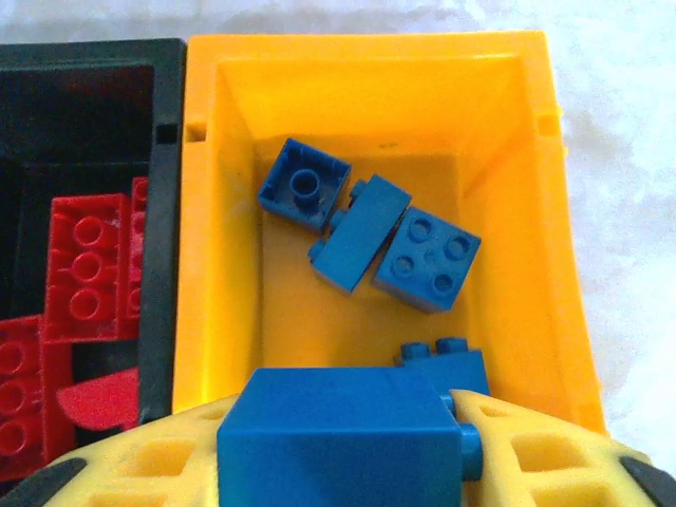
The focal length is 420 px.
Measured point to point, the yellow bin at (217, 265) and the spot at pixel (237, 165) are 0.047 meters apart.
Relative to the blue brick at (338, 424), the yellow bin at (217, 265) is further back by 0.064 meters.
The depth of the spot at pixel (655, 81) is 0.219 meters.
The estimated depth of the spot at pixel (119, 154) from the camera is 0.198 meters.
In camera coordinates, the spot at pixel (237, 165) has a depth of 0.157 meters.
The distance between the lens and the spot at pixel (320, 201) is 0.189 meters.
